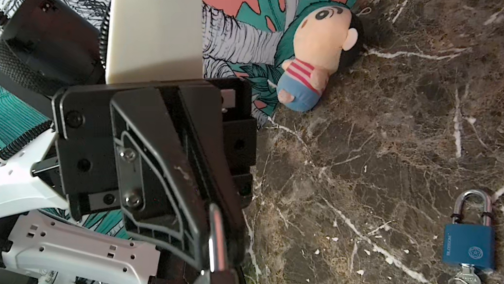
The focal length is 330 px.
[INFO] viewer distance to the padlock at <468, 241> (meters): 0.294
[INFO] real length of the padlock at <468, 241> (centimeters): 7.2
